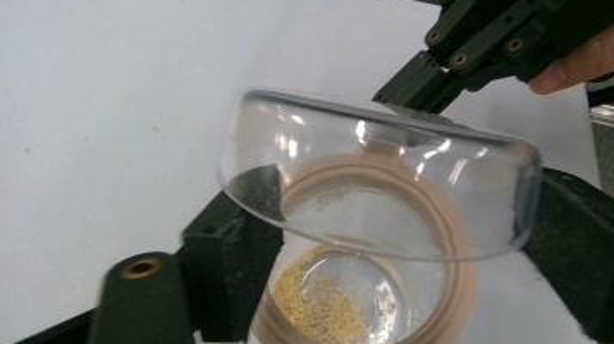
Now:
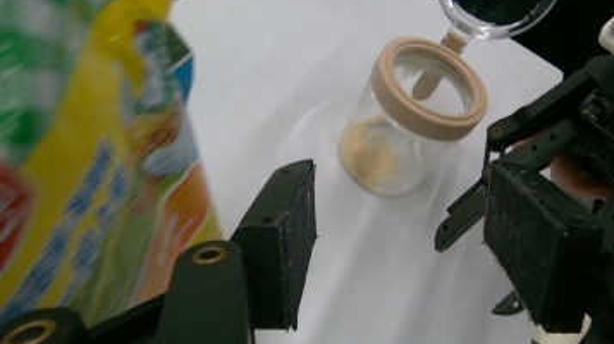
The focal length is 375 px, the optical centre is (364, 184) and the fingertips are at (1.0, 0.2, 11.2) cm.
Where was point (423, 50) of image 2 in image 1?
[336, 178]
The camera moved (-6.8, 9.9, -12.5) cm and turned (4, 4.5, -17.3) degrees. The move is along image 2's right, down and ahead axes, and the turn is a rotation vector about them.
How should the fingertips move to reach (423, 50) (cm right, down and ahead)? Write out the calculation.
Match in image 1: (336, 178)
Lens distortion: small
With the camera's turn undone = (336, 178) rotated by (-4, -4.5, 17.3) degrees = (306, 191)
Parallax in y = 191 − 50 = 141 px
Pixels from centre = 191 − 184 = 7 px
Depth = (focal length × move down − pixels from centre × move ahead) / parallax = (375 × 9.9 − 7 × (-12.5)) / 141 = (3712.5 − (-87.5)) / 141 = 3800 / 141 = 27.0 cm
Right of the camera = (x − centre x) × depth / focal length = (423 − 364) × 27.0 / 375 = 4.2 cm
Down from the camera = (y − centre y) × depth / focal length = (50 − 184) × 27.0 / 375 = -9.6 cm
Offset = (right, down, depth) − fingertips = (4.2, -9.6, 27.0) − (1.0, 0.2, 11.2) = (3.2, -9.8, 15.8) cm
Between the fingers? no
